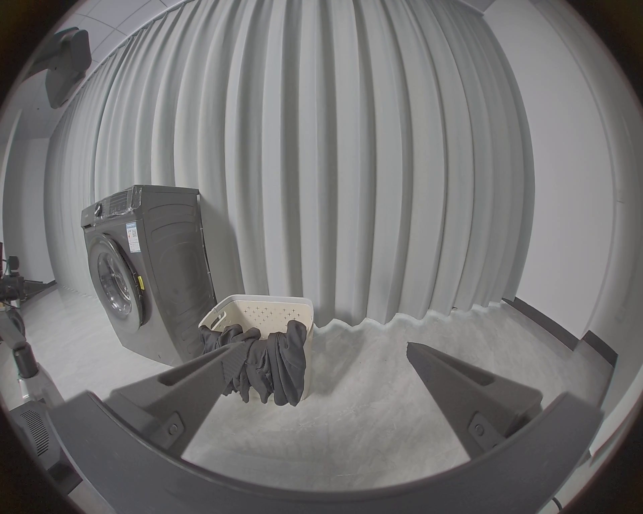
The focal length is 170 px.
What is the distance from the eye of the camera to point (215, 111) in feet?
2.25

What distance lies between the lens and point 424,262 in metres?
0.92

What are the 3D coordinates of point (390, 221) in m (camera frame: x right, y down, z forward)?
(0.356, -0.185, 0.853)

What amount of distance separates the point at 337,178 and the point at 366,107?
0.40 m

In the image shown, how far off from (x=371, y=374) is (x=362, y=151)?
103.9cm

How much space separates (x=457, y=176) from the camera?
2.581 ft

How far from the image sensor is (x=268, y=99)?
0.70 m

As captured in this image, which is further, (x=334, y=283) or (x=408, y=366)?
(x=334, y=283)

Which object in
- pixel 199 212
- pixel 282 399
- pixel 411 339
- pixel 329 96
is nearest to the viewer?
pixel 282 399

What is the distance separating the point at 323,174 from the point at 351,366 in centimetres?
91.7

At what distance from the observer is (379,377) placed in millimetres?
659

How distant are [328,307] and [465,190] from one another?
1.05 metres

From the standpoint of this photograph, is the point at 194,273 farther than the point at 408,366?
Yes

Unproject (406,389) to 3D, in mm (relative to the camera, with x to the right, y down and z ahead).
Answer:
(358, 558, 582)

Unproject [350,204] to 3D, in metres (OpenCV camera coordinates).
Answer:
(0.144, -0.259, 0.844)

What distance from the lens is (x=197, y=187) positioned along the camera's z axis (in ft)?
2.73

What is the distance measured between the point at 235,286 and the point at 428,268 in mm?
1153

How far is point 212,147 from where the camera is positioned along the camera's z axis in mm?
742

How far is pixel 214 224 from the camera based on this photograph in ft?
2.80

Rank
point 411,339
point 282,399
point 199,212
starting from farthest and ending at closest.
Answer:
point 411,339 → point 199,212 → point 282,399

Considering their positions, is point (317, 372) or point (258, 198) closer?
point (317, 372)

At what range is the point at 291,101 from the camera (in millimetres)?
681

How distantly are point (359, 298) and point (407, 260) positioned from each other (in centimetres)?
36.6
